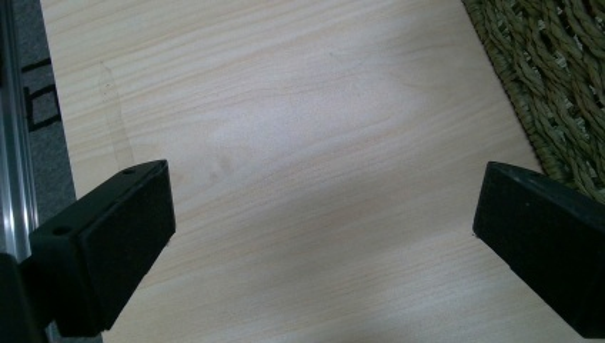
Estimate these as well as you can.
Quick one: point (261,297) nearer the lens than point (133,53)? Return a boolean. True
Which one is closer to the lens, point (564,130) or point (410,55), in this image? Point (564,130)
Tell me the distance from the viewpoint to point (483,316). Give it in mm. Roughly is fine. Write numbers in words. One hundred thirty-nine millimetres
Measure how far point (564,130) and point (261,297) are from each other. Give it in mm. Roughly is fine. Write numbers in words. One hundred fifty-one millimetres
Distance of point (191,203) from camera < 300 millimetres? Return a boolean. True
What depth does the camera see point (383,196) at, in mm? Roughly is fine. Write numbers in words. One hundred fifty millimetres
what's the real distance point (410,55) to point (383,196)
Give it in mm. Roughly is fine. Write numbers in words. Seventy-five millimetres
